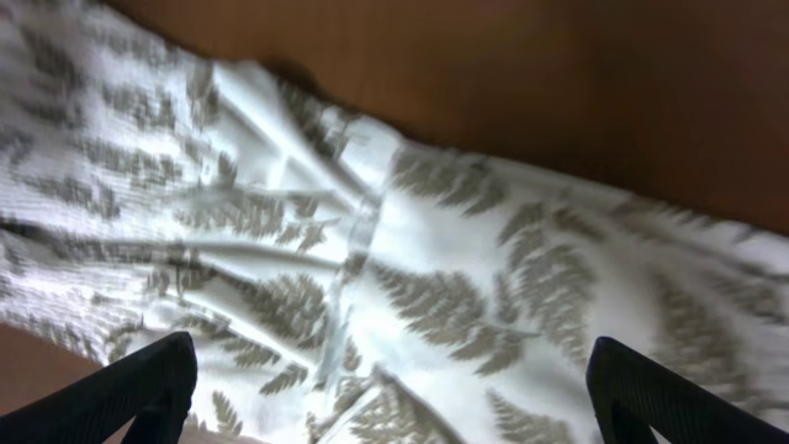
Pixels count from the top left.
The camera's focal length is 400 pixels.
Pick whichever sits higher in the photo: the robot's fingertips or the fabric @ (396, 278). the fabric @ (396, 278)
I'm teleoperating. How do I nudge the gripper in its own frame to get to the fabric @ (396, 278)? 2 millimeters to the right, then 56 millimeters down, then 126 millimeters forward
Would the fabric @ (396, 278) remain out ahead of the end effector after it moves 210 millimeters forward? nope
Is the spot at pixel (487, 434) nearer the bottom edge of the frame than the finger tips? yep
